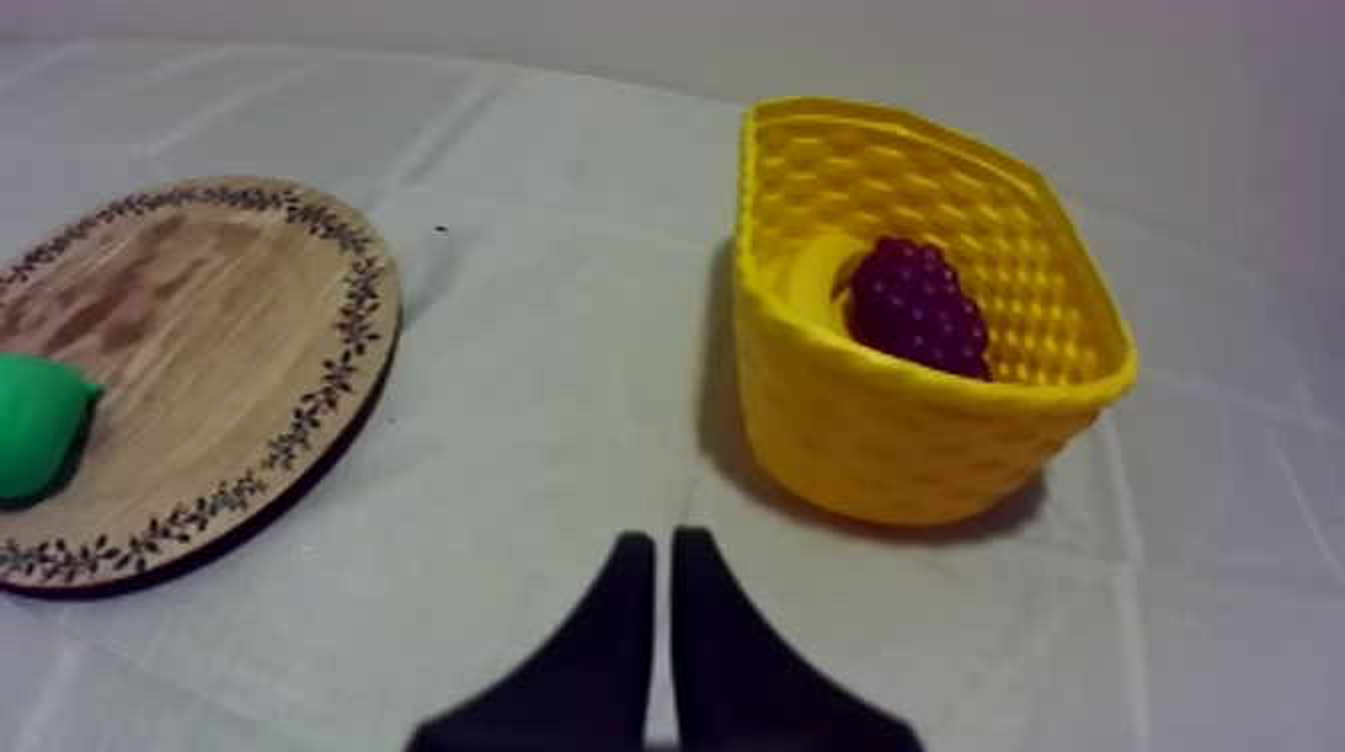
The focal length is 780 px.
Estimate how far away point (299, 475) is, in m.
0.29
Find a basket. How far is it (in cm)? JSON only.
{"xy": [883, 441], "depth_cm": 28.8}
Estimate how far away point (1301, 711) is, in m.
0.29
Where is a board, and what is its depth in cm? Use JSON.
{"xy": [199, 341], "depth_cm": 34.4}
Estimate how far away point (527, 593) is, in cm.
28.9
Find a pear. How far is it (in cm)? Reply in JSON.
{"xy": [39, 425], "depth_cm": 24.7}
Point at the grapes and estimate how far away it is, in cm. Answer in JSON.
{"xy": [915, 303], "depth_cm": 39.2}
